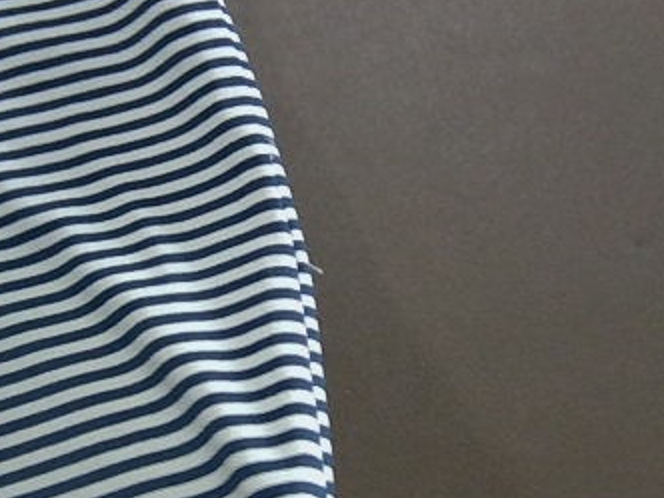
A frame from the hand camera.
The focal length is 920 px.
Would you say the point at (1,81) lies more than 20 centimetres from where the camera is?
yes
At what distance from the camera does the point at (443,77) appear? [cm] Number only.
27.6
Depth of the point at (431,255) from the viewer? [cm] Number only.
25.8
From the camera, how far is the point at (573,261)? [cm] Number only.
25.5
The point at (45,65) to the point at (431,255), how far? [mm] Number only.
131
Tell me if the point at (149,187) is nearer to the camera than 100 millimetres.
no
